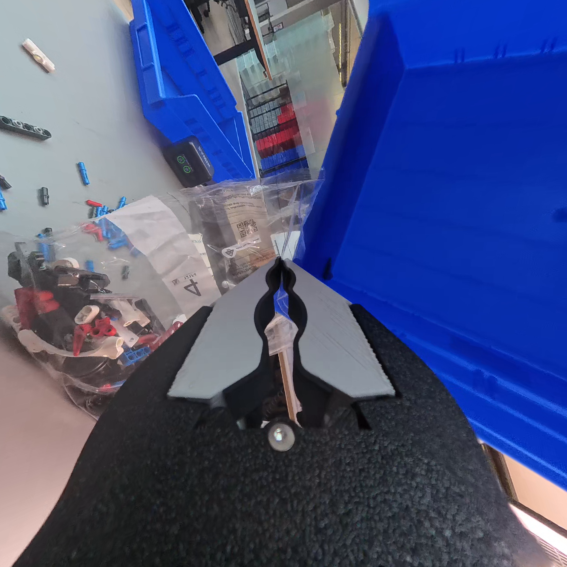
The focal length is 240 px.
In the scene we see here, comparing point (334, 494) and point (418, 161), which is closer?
point (334, 494)

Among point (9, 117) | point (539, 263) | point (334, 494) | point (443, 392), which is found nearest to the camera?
point (334, 494)

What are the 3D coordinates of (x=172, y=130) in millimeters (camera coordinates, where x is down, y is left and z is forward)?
(-279, 203, 435)

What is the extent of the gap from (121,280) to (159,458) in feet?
0.572

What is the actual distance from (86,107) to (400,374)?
0.433 meters

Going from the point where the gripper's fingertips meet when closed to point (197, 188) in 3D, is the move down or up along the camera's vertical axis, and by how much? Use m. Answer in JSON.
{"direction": "up", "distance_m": 0.052}

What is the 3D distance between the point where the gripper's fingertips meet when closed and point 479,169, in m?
0.153

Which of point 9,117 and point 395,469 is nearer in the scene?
point 395,469

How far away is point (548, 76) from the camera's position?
0.147m

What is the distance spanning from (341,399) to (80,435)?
260mm

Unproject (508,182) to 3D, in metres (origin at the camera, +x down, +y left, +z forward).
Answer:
(-0.067, -0.151, 0.159)

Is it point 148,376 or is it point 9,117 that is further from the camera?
point 9,117

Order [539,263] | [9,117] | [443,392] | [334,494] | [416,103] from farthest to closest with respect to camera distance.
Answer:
[9,117] > [416,103] > [539,263] > [443,392] > [334,494]

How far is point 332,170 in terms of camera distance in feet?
0.596

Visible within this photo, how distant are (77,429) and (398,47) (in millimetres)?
401

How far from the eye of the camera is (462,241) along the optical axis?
6.84 inches

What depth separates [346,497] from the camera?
1.70 inches

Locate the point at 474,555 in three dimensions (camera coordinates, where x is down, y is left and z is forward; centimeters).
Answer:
(4.3, -3.0, 3.8)

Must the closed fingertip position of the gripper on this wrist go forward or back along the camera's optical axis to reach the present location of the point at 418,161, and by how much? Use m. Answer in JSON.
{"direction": "forward", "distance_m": 0.035}

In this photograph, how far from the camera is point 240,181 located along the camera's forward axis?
0.156m

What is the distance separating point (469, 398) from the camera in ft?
0.438

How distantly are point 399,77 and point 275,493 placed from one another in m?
0.267

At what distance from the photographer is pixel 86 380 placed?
197 millimetres

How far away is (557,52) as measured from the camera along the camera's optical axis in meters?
0.143

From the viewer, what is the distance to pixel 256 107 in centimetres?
483.4

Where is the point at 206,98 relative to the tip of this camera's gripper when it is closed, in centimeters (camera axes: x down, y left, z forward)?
(-44.2, 18.9, 43.5)

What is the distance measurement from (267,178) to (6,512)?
277 millimetres
